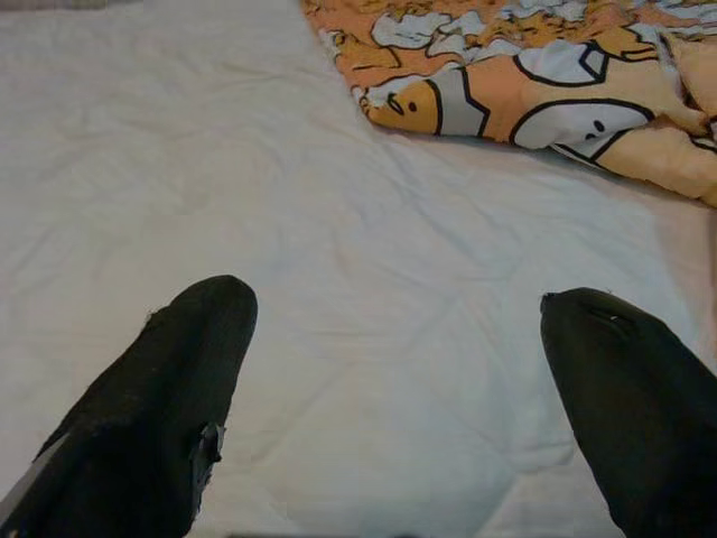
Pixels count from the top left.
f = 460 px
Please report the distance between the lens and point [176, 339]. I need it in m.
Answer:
around 0.072 m
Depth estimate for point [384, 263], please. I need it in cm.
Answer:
around 36.8 cm
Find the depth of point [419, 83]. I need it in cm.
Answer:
around 49.2 cm
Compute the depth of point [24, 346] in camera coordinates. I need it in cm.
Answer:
around 32.4 cm
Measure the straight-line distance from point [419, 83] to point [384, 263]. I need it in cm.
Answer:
around 23.7 cm
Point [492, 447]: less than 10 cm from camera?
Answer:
no
